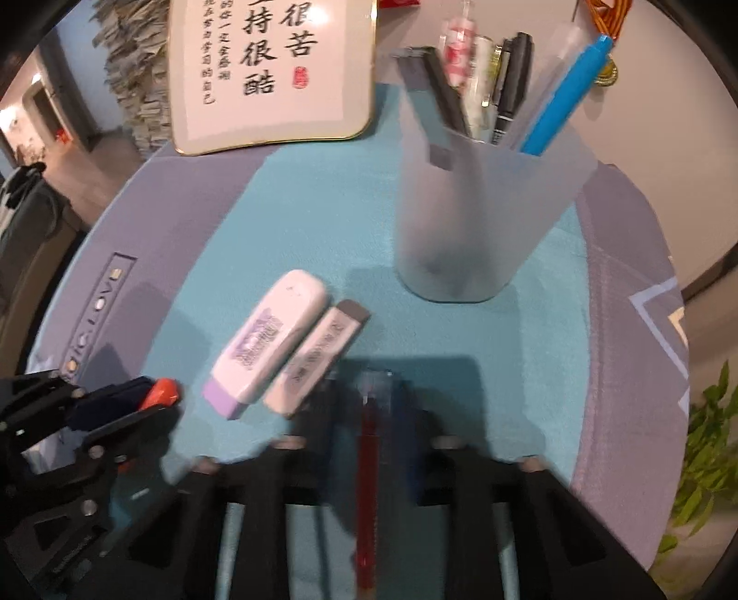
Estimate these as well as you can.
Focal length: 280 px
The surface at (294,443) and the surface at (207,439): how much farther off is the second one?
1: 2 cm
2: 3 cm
2
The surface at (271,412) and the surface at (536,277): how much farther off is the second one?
3 cm.
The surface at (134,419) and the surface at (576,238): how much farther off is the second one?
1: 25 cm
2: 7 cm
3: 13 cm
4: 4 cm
2
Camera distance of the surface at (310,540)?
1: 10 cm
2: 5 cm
1
